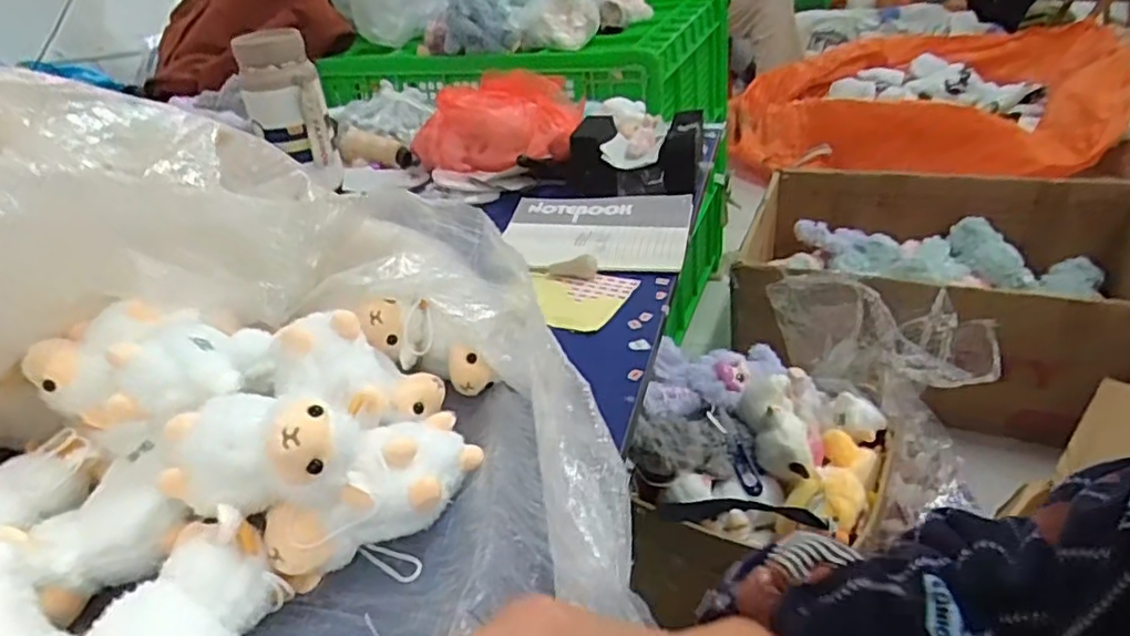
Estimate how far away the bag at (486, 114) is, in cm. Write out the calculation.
Edge pixels: (420, 128), (584, 115)
Real size ≈ 21.6 cm
Apparent size = √((584 − 420)² + (128 − 115)²) = 165 px
Focal length ≈ 700 px
Depth = focal length × real size ÷ apparent size = 700 × 21.6 ÷ 165 = 91.6 cm
